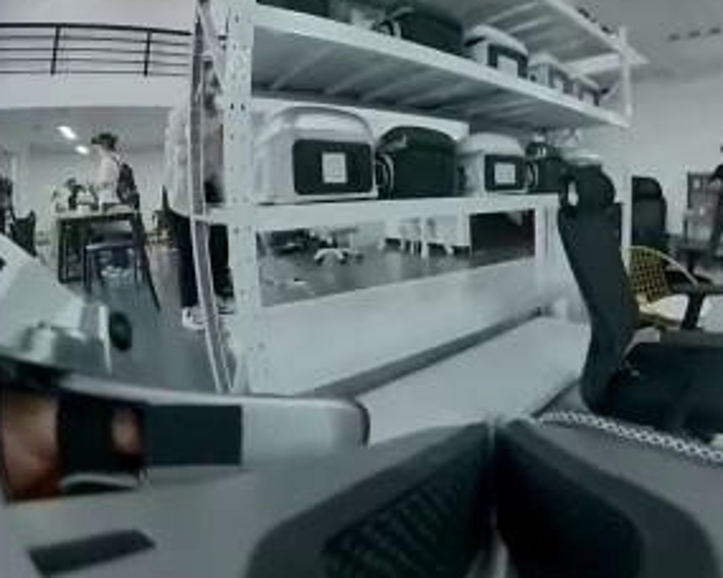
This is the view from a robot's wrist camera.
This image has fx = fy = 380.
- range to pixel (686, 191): 12.3 feet
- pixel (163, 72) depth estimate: 18.5 feet
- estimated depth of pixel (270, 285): 12.7 feet
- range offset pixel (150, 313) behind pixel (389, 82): 6.1 feet
